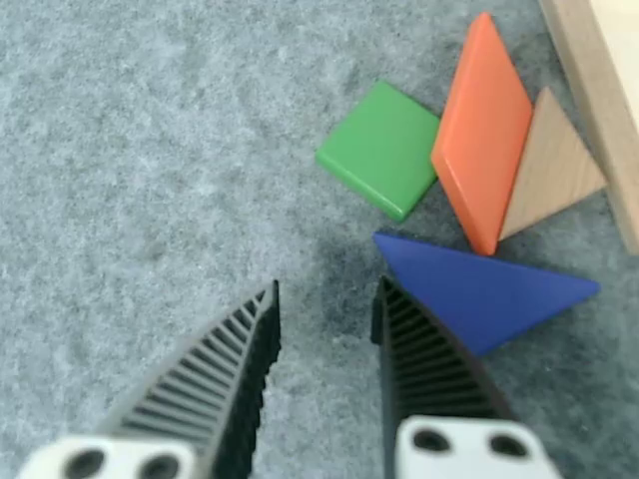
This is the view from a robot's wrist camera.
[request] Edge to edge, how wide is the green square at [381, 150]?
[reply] 3.3 cm
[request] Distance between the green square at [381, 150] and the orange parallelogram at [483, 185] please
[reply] 3.0 cm
